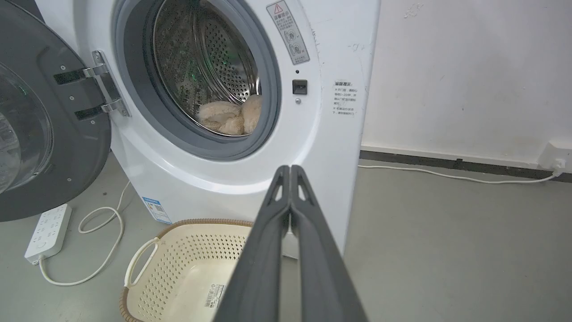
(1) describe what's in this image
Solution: A gripper's dark fingers point toward an open white front-loading washing machine with something fluffy and beige in its drum, and a cream basket sits on the grey floor below it.
(2) What depth would a depth sensor at the camera report for the point seen at <229, 115> (inches)? A rough figure will do. Don't use digits.
Solution: Twenty-three inches
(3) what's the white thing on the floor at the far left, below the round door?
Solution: a power strip
(4) whats closer to the camera the point at <334, 222> or the point at <513, 249>
Solution: The point at <334, 222>
